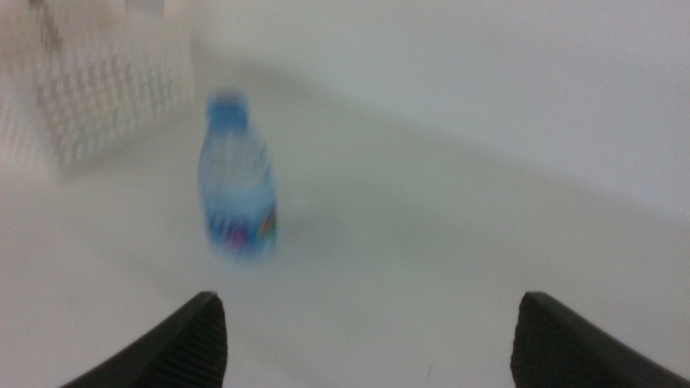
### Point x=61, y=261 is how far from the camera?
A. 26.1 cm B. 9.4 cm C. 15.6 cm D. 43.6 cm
D. 43.6 cm

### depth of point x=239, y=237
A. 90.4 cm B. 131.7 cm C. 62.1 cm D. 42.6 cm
D. 42.6 cm

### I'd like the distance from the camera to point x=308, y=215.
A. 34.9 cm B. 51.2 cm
B. 51.2 cm

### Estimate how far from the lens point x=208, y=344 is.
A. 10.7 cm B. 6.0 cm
A. 10.7 cm

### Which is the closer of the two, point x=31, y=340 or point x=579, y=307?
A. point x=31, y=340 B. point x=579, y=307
A. point x=31, y=340

